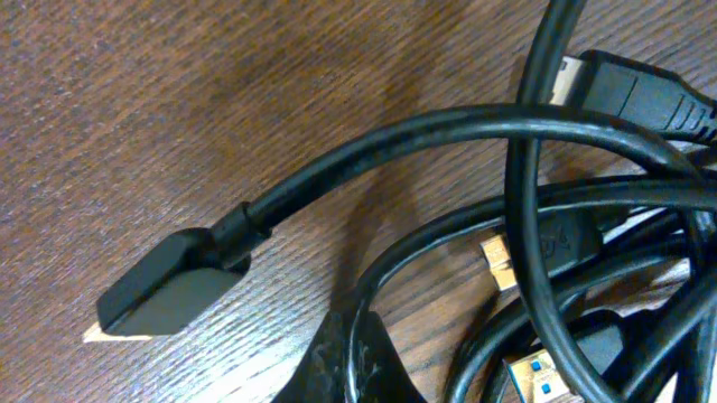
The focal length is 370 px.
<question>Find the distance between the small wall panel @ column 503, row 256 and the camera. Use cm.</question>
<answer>not in frame</answer>
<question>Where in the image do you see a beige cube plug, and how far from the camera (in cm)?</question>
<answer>not found</answer>
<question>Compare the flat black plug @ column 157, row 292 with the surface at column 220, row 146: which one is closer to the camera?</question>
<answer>flat black plug @ column 157, row 292</answer>
